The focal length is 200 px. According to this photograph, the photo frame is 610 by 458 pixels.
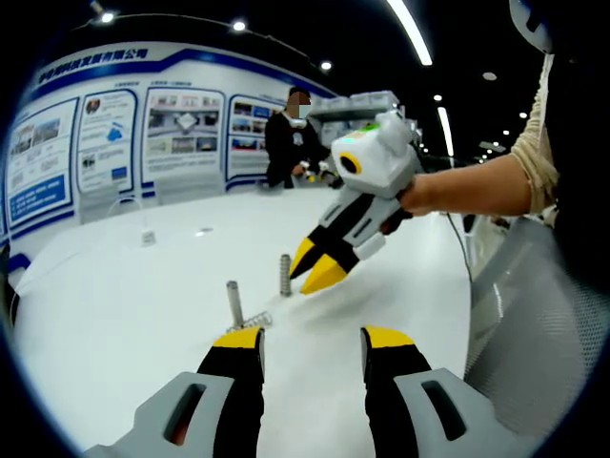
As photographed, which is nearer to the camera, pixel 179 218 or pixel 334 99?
pixel 179 218

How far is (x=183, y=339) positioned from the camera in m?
0.17

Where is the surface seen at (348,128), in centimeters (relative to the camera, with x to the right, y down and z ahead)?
(63.6, -169.2, 287.9)

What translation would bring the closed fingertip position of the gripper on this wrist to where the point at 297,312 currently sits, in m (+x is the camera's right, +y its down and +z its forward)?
(-0.017, 0.037, 0.118)

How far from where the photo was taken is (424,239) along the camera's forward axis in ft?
1.68

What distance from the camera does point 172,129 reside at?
5.036 feet

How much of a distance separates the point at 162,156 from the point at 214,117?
29.31 inches

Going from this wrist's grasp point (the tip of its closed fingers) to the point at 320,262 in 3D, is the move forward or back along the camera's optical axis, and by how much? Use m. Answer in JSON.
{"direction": "forward", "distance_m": 0.082}

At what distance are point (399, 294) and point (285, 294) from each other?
0.550 feet

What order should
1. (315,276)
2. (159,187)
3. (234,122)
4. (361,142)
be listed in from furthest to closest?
(234,122), (159,187), (315,276), (361,142)

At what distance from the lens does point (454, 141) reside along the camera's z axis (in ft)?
10.87

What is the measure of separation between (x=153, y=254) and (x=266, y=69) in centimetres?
285.9

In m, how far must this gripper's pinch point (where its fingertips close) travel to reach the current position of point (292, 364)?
0.08

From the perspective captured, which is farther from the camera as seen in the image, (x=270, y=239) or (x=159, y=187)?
(x=159, y=187)

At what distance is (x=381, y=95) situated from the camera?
193.7 centimetres

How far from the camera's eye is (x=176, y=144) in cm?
163.7

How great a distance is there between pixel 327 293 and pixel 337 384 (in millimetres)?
144

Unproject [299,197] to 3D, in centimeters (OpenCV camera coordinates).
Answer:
(-4.7, -19.4, 107.3)

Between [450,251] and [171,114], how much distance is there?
2430mm

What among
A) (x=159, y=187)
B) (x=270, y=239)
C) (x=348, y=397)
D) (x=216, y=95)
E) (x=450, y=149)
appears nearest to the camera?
(x=348, y=397)

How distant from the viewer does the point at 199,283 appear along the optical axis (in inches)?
10.57

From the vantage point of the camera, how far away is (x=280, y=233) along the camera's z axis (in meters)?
0.51

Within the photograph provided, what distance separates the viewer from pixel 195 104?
1.62 metres

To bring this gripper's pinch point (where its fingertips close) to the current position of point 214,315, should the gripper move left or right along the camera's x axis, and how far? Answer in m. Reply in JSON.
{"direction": "left", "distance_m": 0.116}

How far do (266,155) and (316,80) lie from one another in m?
1.70

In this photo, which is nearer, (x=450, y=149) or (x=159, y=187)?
(x=159, y=187)

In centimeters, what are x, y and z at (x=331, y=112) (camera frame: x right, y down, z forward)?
(32.4, -174.7, 250.9)
